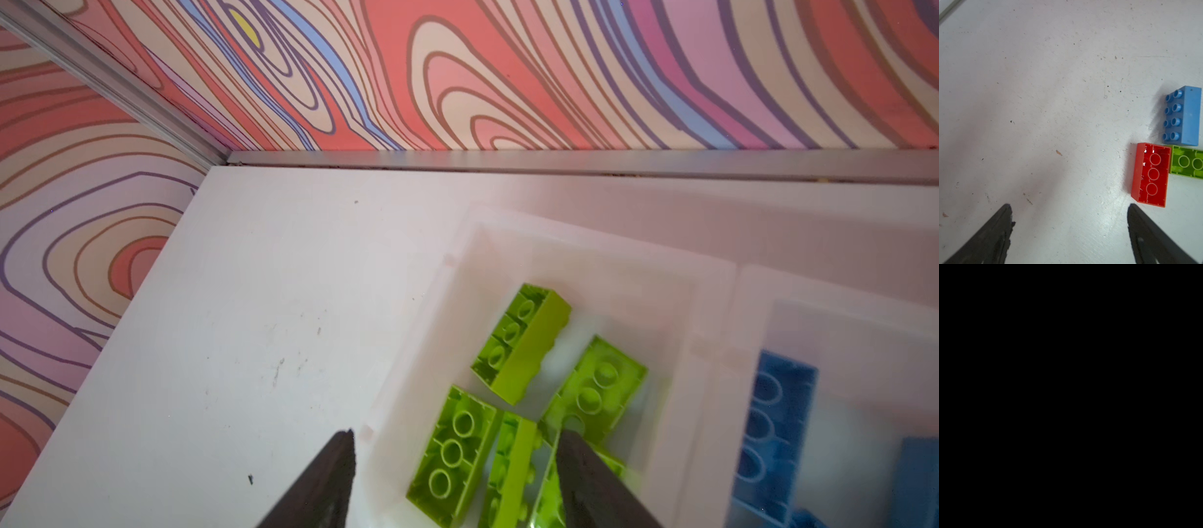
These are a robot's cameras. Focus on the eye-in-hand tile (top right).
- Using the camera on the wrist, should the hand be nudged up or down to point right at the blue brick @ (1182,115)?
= up
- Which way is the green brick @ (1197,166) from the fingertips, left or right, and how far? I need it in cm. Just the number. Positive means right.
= +15.3
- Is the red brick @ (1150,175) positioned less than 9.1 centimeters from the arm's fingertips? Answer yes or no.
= No.
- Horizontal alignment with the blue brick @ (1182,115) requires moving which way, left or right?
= right
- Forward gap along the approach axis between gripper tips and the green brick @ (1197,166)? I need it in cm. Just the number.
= 7.4
